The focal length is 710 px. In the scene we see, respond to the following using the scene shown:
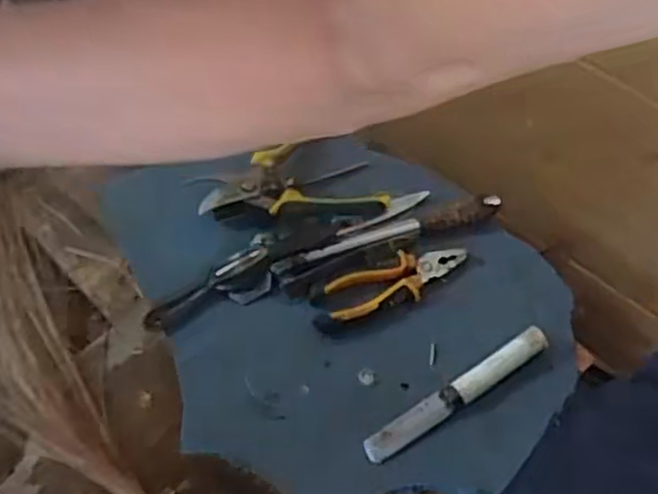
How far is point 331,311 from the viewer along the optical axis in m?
0.651

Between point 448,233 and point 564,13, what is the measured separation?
48.6 centimetres

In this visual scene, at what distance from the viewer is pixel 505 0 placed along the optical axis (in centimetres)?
23.7

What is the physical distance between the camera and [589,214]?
0.734 meters

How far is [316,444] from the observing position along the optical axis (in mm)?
604

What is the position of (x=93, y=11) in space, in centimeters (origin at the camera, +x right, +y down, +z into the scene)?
(-9.7, -9.7, 28.8)

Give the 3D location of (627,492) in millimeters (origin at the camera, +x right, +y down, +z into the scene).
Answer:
(150, 124, 361)

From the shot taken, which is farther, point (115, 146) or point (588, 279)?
point (588, 279)

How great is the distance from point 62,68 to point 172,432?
0.551 m

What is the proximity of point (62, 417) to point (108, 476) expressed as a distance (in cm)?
8.1

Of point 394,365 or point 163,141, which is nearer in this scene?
point 163,141

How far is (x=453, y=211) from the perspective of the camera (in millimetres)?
704

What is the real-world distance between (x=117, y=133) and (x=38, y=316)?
1.932 ft

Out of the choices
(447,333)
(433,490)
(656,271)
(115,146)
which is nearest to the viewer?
(115,146)

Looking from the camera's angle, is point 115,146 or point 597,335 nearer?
point 115,146

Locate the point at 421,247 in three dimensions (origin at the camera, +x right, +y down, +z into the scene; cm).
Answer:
(9.0, 0.0, 69.1)

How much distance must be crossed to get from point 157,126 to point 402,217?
427 millimetres

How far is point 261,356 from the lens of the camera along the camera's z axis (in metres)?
0.628

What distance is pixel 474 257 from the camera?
2.289 feet

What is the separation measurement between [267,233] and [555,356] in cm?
29.3

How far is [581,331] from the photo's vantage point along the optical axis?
786mm

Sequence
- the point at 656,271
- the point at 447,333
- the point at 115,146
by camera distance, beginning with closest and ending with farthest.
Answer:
the point at 115,146 → the point at 447,333 → the point at 656,271

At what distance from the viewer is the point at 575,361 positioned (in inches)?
26.07
